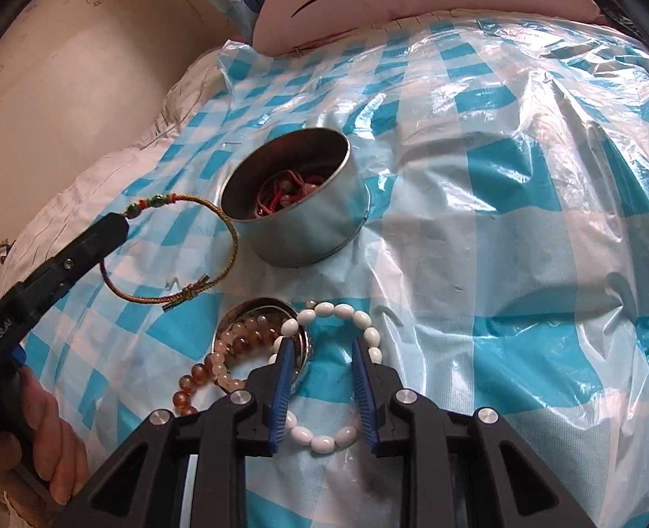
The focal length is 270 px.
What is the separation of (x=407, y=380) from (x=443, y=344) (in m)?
0.02

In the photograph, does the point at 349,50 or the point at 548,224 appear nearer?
the point at 548,224

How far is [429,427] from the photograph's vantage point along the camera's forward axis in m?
0.06

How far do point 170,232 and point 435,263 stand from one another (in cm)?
30.2

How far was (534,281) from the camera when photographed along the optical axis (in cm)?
9.7

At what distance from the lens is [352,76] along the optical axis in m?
0.36

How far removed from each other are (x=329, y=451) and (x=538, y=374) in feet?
0.29

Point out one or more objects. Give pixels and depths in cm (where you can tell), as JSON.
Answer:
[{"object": "metal tin", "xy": [304, 215], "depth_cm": 14.7}, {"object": "checked plastic sheet", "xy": [518, 233], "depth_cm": 11.0}, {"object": "small lid", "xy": [304, 338], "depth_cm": 13.1}, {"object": "woven cord bracelet", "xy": [199, 255]}]

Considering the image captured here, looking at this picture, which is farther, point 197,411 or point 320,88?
point 320,88

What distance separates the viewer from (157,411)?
0.06 m

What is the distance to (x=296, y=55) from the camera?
63.5cm

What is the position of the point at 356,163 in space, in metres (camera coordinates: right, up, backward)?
(0.020, 0.064, -0.161)

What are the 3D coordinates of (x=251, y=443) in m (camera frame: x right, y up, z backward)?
(-0.020, -0.049, -0.060)

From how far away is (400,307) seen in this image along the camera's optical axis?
128 mm

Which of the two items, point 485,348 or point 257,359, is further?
point 257,359

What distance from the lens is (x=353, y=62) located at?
431 mm

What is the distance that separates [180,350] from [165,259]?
0.477 feet

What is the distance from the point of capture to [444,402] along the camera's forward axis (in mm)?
86
